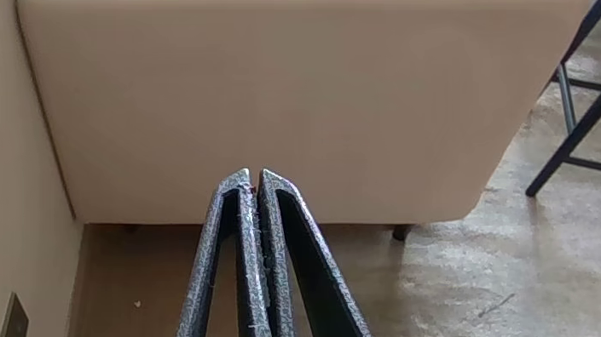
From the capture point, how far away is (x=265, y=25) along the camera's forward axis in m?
0.84

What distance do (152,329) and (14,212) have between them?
1.631 ft

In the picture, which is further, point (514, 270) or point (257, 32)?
point (514, 270)

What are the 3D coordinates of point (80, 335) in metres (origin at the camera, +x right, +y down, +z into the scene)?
(-0.463, 0.353, 1.090)

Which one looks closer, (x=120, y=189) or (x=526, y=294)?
(x=120, y=189)

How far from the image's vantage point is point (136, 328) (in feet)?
3.69

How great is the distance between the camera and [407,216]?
4.004 feet

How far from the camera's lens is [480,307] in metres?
1.28

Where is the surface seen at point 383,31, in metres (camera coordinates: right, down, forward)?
(0.117, -0.200, 0.876)

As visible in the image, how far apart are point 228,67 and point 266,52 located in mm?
64

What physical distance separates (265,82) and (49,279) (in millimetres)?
502

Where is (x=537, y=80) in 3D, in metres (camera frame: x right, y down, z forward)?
(0.377, -0.139, 0.993)

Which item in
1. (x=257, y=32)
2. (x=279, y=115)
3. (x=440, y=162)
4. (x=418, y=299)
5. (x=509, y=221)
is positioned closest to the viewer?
(x=257, y=32)

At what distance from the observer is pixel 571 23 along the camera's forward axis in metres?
0.93

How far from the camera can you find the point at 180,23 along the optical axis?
2.663 ft

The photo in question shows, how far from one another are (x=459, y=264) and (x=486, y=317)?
143 mm

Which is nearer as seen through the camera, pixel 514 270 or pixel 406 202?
pixel 406 202

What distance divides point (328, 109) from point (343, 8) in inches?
7.35

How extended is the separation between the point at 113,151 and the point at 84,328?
415 millimetres

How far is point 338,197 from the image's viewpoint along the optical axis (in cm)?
114.9

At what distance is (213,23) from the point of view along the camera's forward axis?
2.691 feet

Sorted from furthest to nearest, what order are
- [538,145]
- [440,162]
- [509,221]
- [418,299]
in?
[538,145] > [509,221] > [418,299] > [440,162]

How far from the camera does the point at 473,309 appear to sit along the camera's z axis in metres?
1.28
